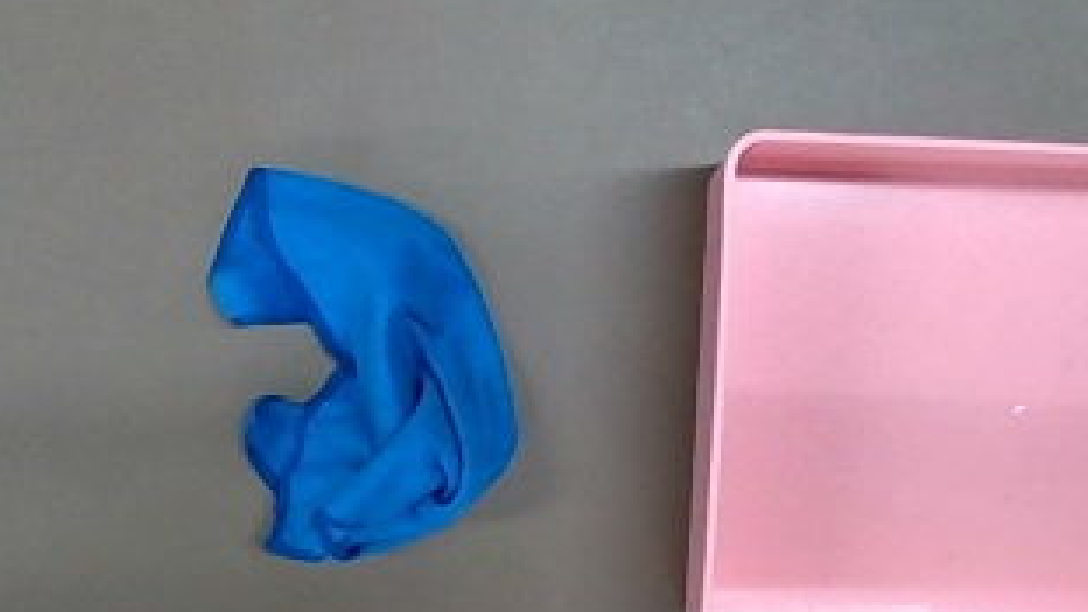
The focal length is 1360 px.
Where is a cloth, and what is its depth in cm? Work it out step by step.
Location: (372, 459)
Endpoints: (326, 178), (405, 540)
Apparent size = √((405 − 326)² + (540 − 178)²) = 371 px
True size ≈ 16.7 cm
Depth = focal length × true size ÷ apparent size = 1360 × 16.7 ÷ 371 = 61.2 cm
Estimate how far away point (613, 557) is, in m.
0.642
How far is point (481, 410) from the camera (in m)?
0.609
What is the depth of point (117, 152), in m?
0.611
